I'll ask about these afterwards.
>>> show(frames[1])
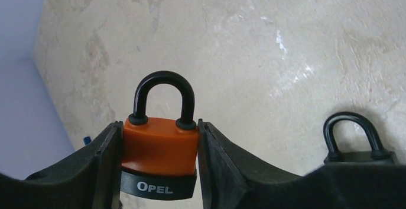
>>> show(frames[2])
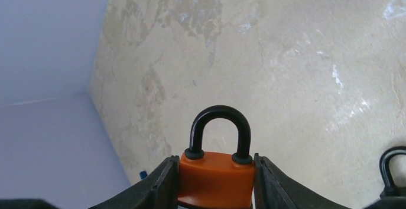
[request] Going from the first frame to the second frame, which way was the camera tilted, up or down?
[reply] up
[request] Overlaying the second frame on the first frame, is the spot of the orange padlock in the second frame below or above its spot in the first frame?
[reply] below
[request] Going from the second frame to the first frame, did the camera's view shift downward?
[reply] yes
